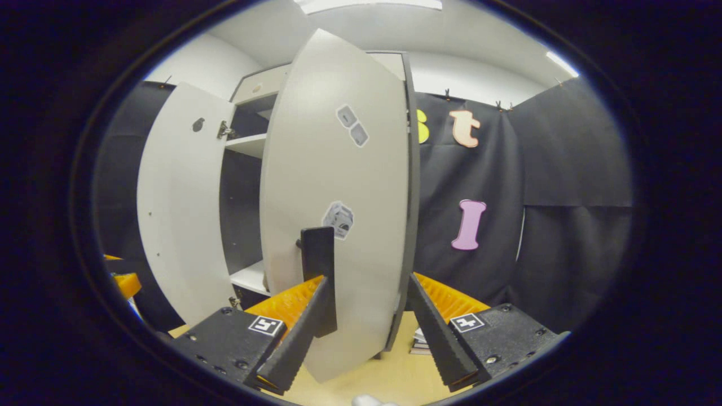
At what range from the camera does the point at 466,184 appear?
822 mm

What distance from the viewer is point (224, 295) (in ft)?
1.124

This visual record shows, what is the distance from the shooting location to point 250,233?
535 mm

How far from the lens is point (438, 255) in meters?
0.849

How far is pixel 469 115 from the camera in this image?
2.648ft

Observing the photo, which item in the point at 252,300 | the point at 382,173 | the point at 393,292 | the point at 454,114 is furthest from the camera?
the point at 454,114

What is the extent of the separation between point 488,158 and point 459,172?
218 millimetres

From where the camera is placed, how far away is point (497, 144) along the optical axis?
2.495 feet

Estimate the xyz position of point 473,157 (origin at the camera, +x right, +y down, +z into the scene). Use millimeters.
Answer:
(607, -311, 812)

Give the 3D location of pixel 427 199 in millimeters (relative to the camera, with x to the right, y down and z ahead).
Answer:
(333, -46, 873)

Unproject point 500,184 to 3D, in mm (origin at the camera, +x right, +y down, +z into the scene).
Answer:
(745, -139, 759)

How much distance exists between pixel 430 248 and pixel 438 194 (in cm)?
31.8

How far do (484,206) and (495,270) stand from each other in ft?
1.403

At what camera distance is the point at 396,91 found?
0.307 metres

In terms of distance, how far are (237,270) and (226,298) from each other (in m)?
0.123

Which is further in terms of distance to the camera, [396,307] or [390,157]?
[396,307]

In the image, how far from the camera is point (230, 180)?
1.388 ft

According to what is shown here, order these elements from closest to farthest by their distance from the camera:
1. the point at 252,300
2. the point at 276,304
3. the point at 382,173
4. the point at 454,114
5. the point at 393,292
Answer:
the point at 276,304, the point at 382,173, the point at 393,292, the point at 252,300, the point at 454,114

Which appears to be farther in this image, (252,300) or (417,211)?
(252,300)

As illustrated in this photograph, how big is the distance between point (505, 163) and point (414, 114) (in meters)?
0.816

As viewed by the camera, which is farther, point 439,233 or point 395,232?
point 439,233

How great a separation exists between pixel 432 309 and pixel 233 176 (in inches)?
22.81

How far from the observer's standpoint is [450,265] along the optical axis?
829 mm
